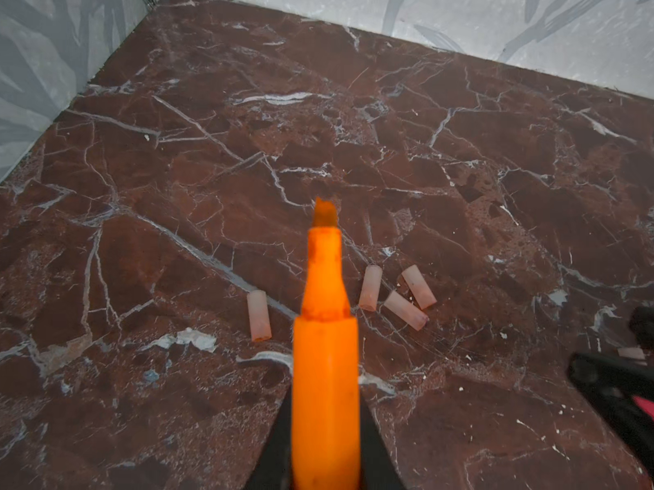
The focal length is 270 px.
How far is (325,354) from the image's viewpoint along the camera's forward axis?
0.204ft

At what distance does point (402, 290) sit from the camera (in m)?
0.26

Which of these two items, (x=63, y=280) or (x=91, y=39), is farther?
(x=91, y=39)

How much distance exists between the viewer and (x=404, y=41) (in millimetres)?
437

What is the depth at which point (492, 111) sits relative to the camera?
15.27 inches

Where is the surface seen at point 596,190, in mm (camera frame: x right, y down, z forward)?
(337, -63, 345)

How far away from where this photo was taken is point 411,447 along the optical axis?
0.20 meters

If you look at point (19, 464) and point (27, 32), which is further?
point (27, 32)

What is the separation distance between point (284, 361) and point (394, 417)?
0.09 m

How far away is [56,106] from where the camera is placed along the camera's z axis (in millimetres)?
348

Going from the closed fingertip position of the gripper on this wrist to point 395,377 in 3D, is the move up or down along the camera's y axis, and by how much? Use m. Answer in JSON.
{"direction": "down", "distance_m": 0.050}

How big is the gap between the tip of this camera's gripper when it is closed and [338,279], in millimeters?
50

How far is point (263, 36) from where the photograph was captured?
0.40 metres

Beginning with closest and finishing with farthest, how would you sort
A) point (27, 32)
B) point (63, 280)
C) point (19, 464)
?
1. point (19, 464)
2. point (63, 280)
3. point (27, 32)

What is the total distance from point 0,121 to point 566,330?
61.5 cm

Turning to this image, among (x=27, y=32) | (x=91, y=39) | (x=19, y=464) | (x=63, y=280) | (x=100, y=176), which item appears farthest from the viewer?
(x=91, y=39)

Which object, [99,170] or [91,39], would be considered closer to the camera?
[99,170]

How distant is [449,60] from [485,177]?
0.712ft

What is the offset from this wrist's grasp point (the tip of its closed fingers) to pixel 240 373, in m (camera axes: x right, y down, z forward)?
(-0.066, 0.042, 0.118)

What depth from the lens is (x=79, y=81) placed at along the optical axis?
1.218ft

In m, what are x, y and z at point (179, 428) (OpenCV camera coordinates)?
(-0.104, 0.121, 0.193)

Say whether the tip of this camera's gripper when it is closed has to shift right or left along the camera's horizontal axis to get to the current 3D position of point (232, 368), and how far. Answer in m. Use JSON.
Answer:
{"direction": "left", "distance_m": 0.072}

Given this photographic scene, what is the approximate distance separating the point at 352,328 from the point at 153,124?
13.58 inches

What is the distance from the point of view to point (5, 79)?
0.30 meters

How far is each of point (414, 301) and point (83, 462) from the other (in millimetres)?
265

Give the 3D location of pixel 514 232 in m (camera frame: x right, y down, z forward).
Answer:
(0.205, -0.012, 0.301)

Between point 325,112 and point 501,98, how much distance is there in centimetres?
26.7
